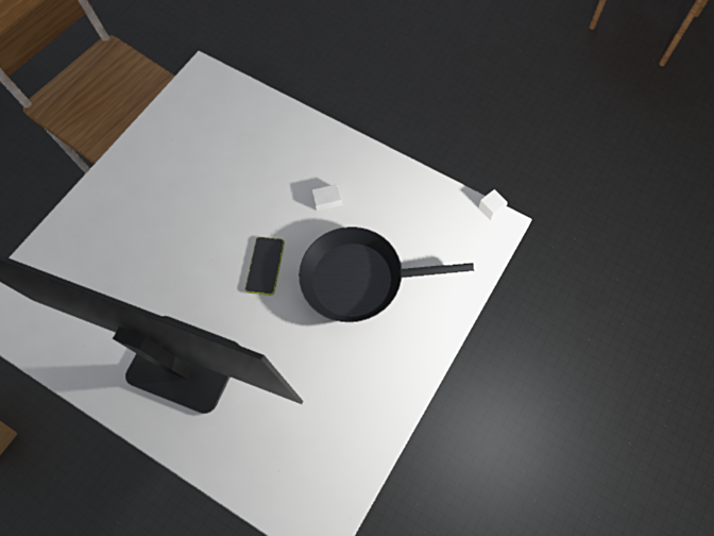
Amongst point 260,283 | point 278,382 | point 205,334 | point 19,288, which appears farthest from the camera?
point 260,283

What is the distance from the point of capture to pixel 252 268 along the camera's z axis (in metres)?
1.431

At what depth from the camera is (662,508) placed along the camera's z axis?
1993 mm

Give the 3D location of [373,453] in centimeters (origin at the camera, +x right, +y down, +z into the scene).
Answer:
(3.6, 39.6, 126.1)

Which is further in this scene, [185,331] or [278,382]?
[278,382]

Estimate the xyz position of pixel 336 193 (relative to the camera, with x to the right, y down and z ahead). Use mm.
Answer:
(-51, -186, 1475)

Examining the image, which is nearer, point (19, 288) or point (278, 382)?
point (278, 382)

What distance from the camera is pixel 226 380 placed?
1.331 meters

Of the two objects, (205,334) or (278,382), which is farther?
(278,382)

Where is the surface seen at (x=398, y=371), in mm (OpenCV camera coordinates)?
(95, 233, 1324)

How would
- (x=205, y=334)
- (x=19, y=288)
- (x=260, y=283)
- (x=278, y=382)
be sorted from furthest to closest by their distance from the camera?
1. (x=260, y=283)
2. (x=19, y=288)
3. (x=278, y=382)
4. (x=205, y=334)

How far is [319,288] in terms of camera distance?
1.406 meters

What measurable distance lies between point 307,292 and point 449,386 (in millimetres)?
1024

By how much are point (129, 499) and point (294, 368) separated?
3.856ft

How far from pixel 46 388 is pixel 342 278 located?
148.9 cm

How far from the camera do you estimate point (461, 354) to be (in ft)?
7.361

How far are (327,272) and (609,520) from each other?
1.404m

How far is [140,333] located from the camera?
3.587ft

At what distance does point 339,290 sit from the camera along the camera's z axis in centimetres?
140.1

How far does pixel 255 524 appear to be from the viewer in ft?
4.016

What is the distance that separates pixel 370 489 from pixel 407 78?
204.3cm

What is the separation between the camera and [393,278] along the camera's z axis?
139.2 centimetres

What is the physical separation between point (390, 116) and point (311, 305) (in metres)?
1.558
